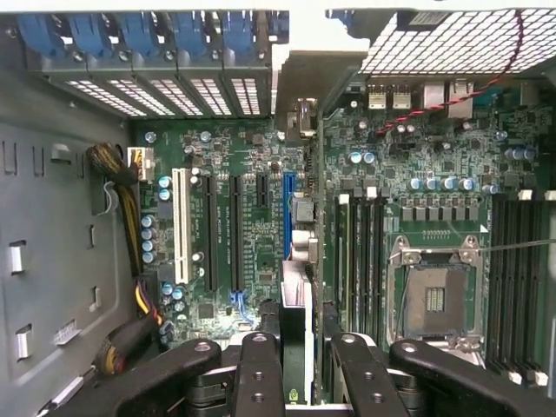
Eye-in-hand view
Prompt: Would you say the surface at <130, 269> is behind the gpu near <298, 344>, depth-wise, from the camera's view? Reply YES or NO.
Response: YES

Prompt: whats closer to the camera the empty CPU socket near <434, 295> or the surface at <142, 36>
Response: surface at <142, 36>

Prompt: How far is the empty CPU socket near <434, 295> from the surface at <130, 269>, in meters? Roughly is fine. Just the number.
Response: 0.24

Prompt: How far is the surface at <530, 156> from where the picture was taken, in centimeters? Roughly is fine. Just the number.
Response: 26

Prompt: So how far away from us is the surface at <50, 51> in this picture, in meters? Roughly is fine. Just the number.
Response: 0.14

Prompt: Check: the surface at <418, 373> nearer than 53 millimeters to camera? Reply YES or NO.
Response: NO

